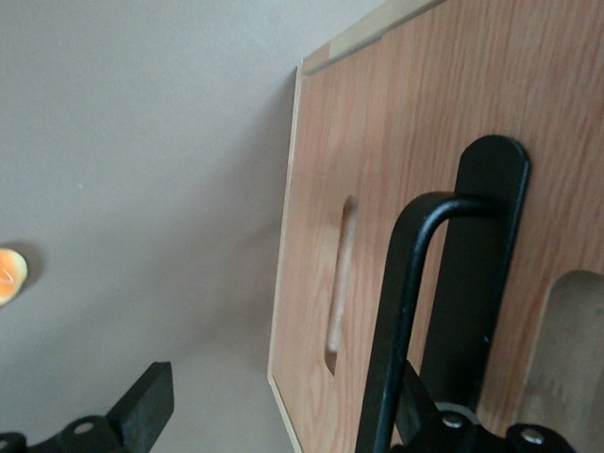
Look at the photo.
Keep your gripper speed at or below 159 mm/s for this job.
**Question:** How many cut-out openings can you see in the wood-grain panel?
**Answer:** Two

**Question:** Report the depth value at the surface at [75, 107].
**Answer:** about 11.8 inches

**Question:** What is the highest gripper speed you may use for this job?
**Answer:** 159 mm/s

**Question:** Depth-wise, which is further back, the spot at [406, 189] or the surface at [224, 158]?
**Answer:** the surface at [224, 158]

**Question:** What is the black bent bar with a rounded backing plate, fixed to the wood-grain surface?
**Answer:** It is a handle.

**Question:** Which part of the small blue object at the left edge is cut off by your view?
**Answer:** The small object at the left edge is orange and cream rather than blue, and its left side is cut off.

